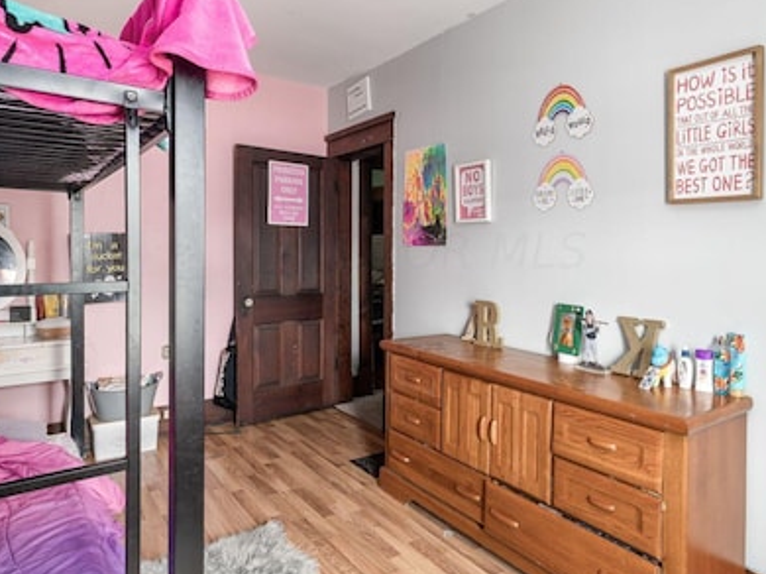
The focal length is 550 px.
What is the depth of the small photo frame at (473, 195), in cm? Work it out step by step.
Opposite edges: (473, 161), (473, 223)
True span: about 34.1 cm
Span in pixels = 223 - 161 = 62 px
Distance = focal length * true span / span in pixels = 550 * 34.1 / 62 = 302.5 cm
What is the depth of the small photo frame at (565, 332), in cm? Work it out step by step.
Opposite edges: (569, 303), (566, 355)
True span: about 23.1 cm
Span in pixels = sqrt((569 - 566)^2 + (355 - 303)^2) = 52 px
Distance = focal length * true span / span in pixels = 550 * 23.1 / 52 = 244.3 cm
